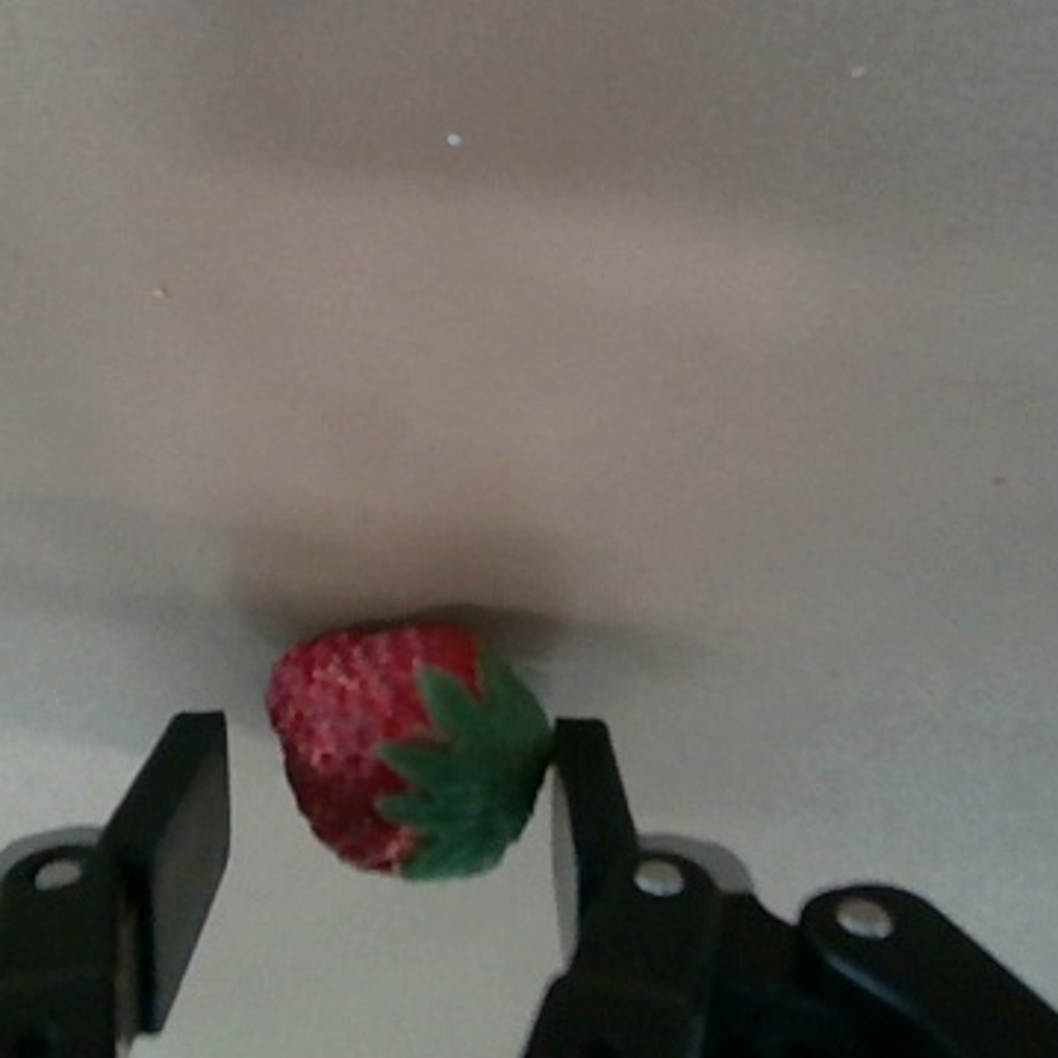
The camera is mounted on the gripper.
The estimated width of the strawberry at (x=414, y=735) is 3.3 cm.
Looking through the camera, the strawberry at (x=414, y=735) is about 13.7 cm away.
